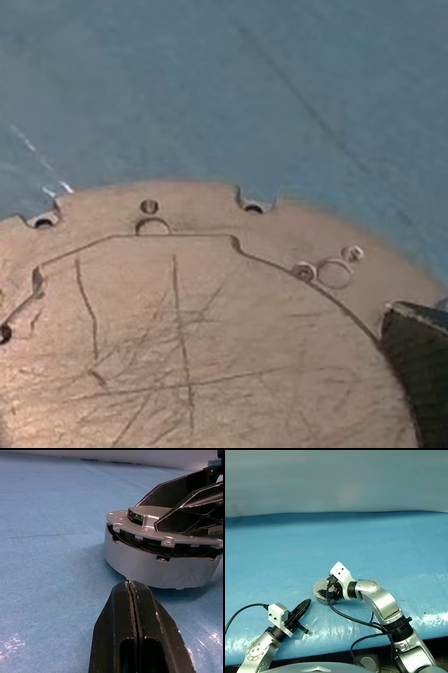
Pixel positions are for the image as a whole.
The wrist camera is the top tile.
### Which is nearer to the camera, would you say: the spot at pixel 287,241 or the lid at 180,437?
the lid at 180,437

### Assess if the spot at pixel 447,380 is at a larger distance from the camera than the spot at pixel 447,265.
no

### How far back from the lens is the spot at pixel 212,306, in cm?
9.9cm

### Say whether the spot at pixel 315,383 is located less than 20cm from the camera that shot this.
yes

